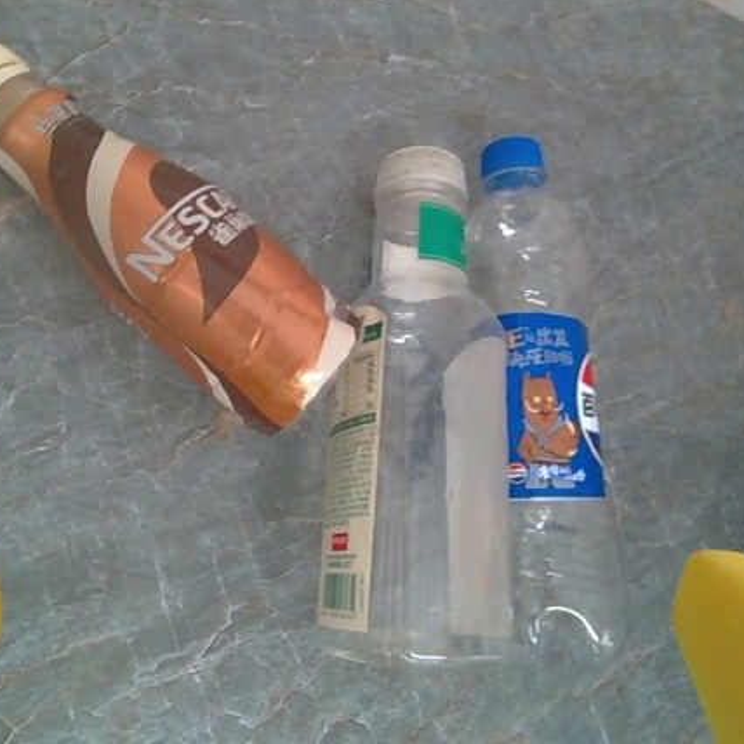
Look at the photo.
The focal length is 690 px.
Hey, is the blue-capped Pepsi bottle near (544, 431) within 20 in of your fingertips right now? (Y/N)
Y
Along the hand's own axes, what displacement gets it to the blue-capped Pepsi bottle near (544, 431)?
Right by 3.3 in; down by 3.4 in; forward by 6.4 in
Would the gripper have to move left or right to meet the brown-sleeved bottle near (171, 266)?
Left
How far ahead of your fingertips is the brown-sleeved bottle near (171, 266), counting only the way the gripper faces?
5.2 in
